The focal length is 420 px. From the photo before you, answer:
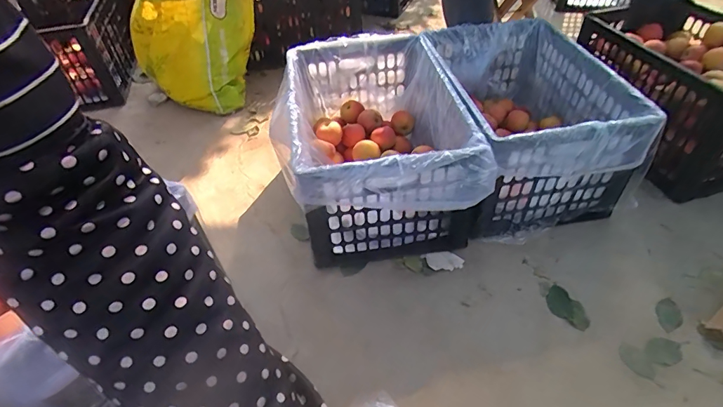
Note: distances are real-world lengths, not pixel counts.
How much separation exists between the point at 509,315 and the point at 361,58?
2.307 feet

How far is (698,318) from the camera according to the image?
746mm

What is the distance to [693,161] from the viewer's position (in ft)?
3.001

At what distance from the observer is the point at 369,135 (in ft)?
3.441

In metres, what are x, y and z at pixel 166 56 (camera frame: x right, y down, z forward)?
(-0.570, -0.430, 1.237)

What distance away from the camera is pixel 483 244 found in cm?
92.5

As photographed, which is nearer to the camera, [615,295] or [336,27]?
[615,295]

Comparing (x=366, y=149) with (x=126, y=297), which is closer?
(x=126, y=297)

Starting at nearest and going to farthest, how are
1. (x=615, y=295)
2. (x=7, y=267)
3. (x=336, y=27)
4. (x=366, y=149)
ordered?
(x=7, y=267), (x=615, y=295), (x=366, y=149), (x=336, y=27)

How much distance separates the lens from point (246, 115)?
1.324 m

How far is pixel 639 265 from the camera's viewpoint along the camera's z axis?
0.831m

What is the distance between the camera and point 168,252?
237mm

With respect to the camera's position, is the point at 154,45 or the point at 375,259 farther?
the point at 154,45

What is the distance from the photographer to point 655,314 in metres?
0.767

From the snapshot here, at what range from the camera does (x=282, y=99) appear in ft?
2.919

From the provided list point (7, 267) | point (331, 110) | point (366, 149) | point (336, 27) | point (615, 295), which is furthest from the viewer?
point (336, 27)

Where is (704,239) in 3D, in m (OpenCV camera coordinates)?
(0.683, 0.072, 0.842)

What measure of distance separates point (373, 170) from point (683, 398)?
23.99 inches

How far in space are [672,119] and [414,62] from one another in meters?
0.575

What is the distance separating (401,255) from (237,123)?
2.302ft

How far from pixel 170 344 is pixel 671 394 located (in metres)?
0.778

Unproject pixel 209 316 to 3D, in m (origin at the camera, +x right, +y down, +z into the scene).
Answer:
(-0.087, 0.065, 0.243)

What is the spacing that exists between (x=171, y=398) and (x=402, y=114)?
0.933 meters
